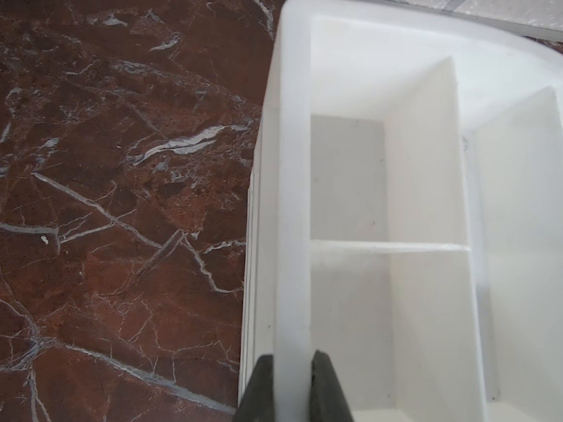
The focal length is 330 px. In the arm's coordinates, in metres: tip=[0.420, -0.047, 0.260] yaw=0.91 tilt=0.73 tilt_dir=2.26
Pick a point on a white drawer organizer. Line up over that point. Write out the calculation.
White drawer organizer: at (427, 105)
Going straight down, the gripper lands at: (293, 370)
Error right in the picture ~ 0.057 m
Error up in the picture ~ 0.088 m
Picture right, in the arm's axes = (cos(yaw), sin(yaw)) = (cos(0.91), sin(0.91)) = (0.614, 0.790)
Picture up, in the arm's axes = (-sin(yaw), cos(yaw)) = (-0.790, 0.614)
Move = error right * picture right + error up * picture up = 0.057 * (0.614, 0.790) + 0.088 * (-0.790, 0.614) = (-0.035, 0.099) m
Target = tip + move = (0.420, -0.047) + (-0.035, 0.099) = (0.385, 0.052) m
Distance to move = sqrt((-0.035)**2 + 0.099**2) = 0.105 m
Lined up already (within 0.02 m)? 0.105 >= 0.02, so no
